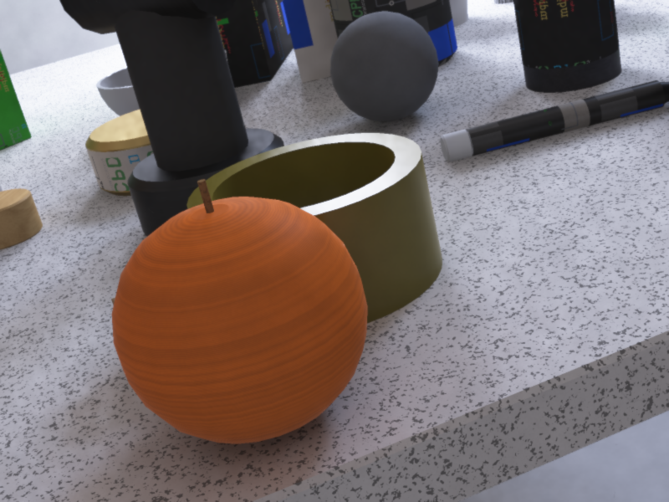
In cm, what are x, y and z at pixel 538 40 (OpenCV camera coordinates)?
(12.1, -12.5, 58.0)

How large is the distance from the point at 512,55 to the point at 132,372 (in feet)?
1.571

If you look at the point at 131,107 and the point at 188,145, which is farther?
the point at 131,107

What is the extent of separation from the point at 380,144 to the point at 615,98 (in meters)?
0.167

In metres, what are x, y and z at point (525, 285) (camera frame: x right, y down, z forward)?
(0.072, 0.013, 0.369)

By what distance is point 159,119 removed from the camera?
0.478m

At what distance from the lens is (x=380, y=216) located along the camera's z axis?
0.359 meters

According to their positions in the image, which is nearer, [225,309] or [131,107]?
[225,309]

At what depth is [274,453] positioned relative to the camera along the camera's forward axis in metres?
0.304

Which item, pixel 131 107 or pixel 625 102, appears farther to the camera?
pixel 131 107

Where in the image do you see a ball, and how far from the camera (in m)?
[384,66], 0.569 m

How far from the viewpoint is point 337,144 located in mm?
426

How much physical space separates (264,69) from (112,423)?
1.622 ft

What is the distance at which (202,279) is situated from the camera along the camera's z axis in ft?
0.901

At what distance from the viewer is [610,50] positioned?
0.580 m

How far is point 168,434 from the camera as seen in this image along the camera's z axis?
1.076ft

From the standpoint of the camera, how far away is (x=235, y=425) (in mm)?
284

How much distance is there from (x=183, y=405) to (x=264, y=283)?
0.044 meters
